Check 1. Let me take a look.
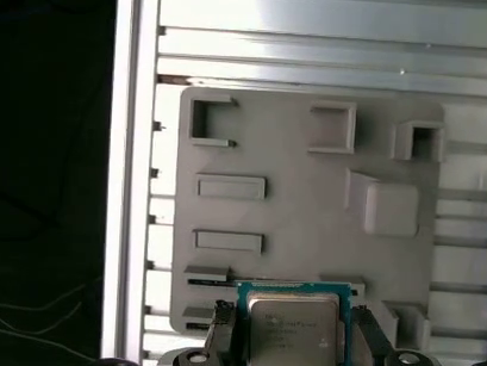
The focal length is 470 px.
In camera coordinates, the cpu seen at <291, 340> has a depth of six inches.
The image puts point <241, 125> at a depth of fifteen inches.
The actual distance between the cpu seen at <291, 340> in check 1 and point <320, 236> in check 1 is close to ten inches.
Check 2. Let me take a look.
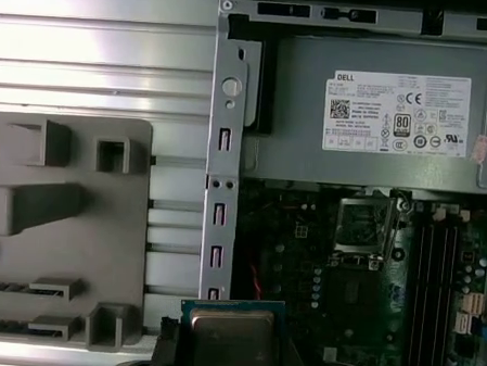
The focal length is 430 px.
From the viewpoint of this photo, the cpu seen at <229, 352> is six inches away.
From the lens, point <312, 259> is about fifteen inches away.
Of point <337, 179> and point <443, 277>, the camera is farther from point <443, 277>.
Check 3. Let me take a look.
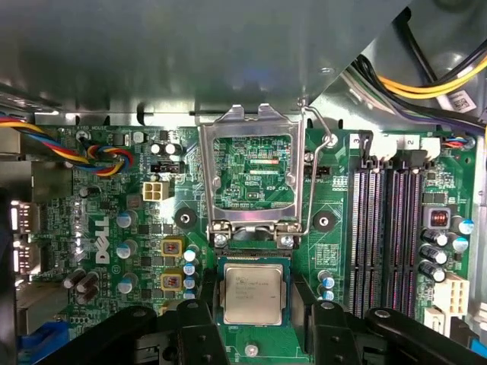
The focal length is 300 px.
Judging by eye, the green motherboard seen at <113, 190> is six inches from the camera.
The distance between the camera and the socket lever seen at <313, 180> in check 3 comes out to six inches.
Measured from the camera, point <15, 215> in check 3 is six inches away.
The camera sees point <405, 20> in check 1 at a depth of fifteen inches.
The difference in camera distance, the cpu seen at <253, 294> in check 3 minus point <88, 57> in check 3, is three inches.
